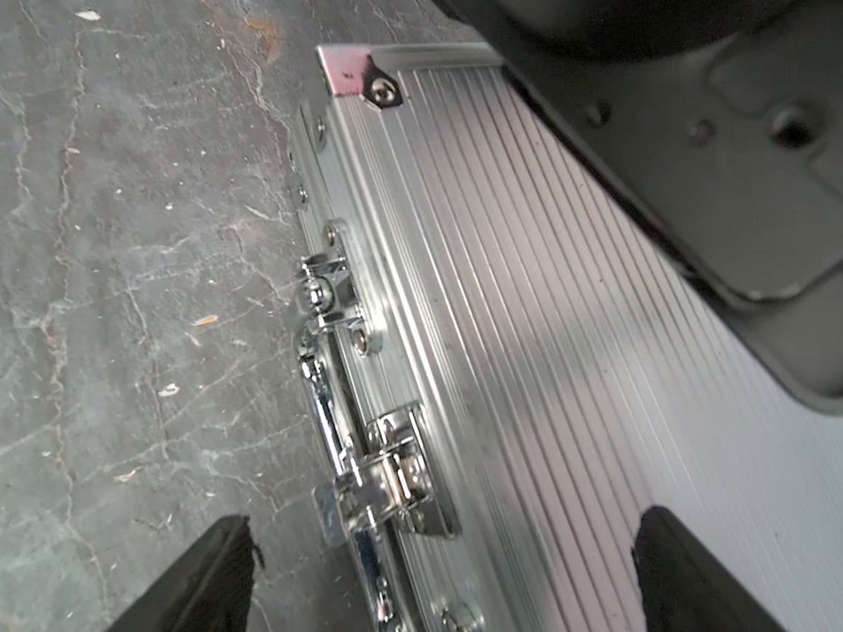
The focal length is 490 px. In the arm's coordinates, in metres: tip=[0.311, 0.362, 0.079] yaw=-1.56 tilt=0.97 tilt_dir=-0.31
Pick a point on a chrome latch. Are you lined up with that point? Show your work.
Chrome latch: pixel (392, 480)
Spot straight below the gripper: (360, 543)
Error right in the image ≈ -0.004 m
Error up in the image ≈ 0.014 m
Image right, in the arm's axes = (cos(yaw), sin(yaw)) = (cos(-1.56), sin(-1.56)) = (0.011, -1.000)
Image up, in the arm's axes = (-sin(yaw), cos(yaw)) = (1.000, 0.011)
Move = error right × image right + error up × image up = -0.004 × (0.011, -1.000) + 0.014 × (1.000, 0.011) = (0.014, 0.004) m
Goal = tip + move = (0.311, 0.362) + (0.014, 0.004) = (0.325, 0.366) m
Length of the move = √(0.014² + 0.004²) = 0.015 m
Lined up (within 0.02 m)? 0.015 < 0.02, so yes
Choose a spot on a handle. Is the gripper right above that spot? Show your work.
Handle: pixel (329, 399)
Spot straight below the gripper: (360, 543)
Error right in the image ≈ -0.013 m
Error up in the image ≈ 0.037 m
Image right, in the arm's axes = (cos(yaw), sin(yaw)) = (cos(-1.56), sin(-1.56)) = (0.011, -1.000)
Image up, in the arm's axes = (-sin(yaw), cos(yaw)) = (1.000, 0.011)
Move = error right × image right + error up × image up = -0.013 × (0.011, -1.000) + 0.037 × (1.000, 0.011) = (0.037, 0.013) m
Goal = tip + move = (0.311, 0.362) + (0.037, 0.013) = (0.348, 0.375) m
Length of the move = √(0.037² + 0.013²) = 0.039 m
Lined up (within 0.02 m)? 0.039 ≥ 0.02, so no
